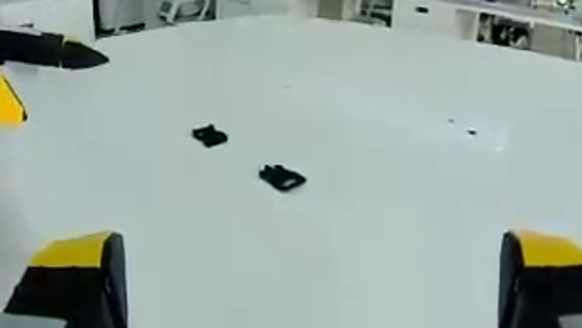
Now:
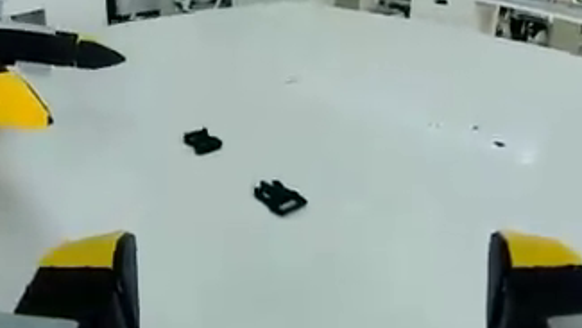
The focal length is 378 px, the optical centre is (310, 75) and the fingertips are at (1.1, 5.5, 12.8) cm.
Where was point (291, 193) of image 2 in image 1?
[292, 174]
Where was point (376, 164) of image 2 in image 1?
[368, 152]
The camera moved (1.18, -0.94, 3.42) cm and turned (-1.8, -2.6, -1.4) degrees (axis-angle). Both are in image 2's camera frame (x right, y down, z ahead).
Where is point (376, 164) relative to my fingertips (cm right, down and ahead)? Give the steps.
In image 1: (368, 152)
Lens distortion: small
Without the rotation = (368, 152) rotated by (1.8, 2.6, 1.4) degrees = (384, 142)
Disparity in y = 142 - 164 = -22 px
Pixels from centre = 142 - 75 = 67 px
Depth = (focal length * move down - pixels from centre * move ahead) / disparity = (378 * (-0.94) - 67 * 3.42) / (-22) = (-355.32 - 229.14) / (-22) = -584.46 / (-22) = 26.6 cm
Right of the camera ~ 4.8 cm
Down from the camera ~ 6.4 cm
Offset = (right, down, depth) - fingertips = (4.8, 6.4, 26.6) - (1.1, 5.5, 12.8) = (3.7, 0.9, 13.8) cm
Between the fingers? no
